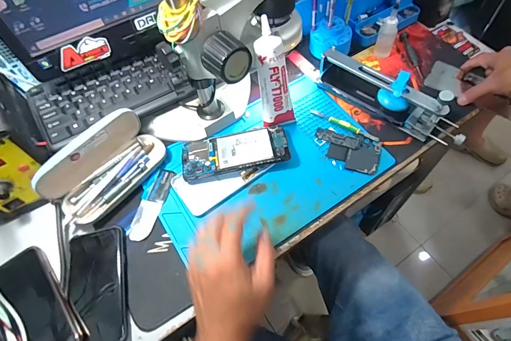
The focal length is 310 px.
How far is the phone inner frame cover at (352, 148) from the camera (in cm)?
49.3
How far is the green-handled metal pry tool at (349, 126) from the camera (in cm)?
51.5
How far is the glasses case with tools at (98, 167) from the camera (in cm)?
44.1
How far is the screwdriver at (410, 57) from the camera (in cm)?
58.8
